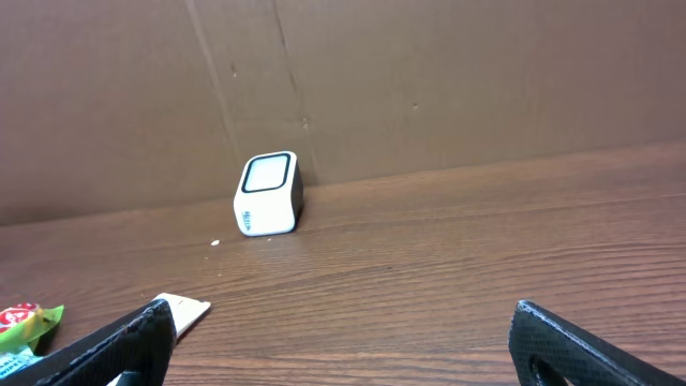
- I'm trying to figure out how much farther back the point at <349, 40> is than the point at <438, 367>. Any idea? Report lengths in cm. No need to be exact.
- 28 centimeters
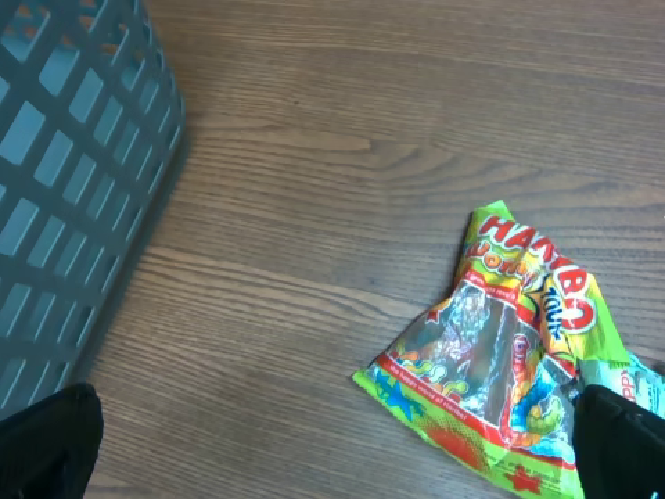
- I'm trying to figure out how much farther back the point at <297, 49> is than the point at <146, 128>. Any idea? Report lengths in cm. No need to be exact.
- 12 centimeters
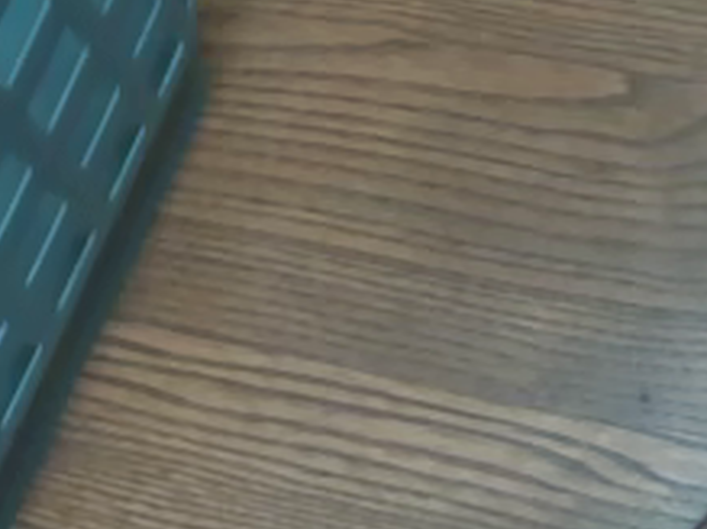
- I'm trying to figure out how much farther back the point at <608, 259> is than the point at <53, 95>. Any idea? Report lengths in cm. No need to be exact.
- 5 centimeters
